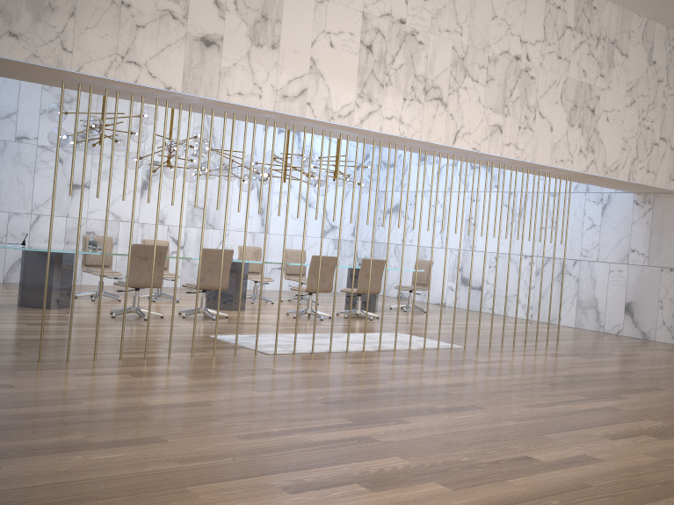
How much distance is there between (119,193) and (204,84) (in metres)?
8.38

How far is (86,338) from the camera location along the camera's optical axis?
8426 mm

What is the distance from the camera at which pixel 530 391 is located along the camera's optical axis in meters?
7.32

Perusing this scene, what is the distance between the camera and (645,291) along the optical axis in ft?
43.0

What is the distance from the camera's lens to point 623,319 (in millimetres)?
13413

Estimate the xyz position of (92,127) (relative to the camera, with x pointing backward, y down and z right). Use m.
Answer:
(-10.57, -1.68, -3.27)

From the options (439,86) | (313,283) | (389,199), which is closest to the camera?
(439,86)

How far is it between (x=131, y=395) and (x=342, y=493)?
2.43m

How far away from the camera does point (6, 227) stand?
14.0 m

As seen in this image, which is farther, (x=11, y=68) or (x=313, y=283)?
(x=313, y=283)

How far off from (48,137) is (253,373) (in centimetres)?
561

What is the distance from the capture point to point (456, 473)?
448 centimetres

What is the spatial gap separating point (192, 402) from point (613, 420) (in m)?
3.36

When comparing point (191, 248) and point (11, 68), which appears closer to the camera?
point (11, 68)

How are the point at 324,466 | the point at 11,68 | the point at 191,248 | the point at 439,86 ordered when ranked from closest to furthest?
the point at 324,466
the point at 11,68
the point at 439,86
the point at 191,248

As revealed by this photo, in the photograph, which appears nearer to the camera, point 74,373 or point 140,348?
point 74,373

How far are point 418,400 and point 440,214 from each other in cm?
1105

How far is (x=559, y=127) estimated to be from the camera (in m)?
10.5

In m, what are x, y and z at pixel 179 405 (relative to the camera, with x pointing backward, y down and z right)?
(-5.67, 1.10, -1.13)

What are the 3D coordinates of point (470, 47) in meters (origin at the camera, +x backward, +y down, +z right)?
(-9.36, -2.49, 1.62)

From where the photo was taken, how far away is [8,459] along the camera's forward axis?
4.15 m

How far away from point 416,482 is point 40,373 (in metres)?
3.56

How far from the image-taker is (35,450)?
14.3 ft
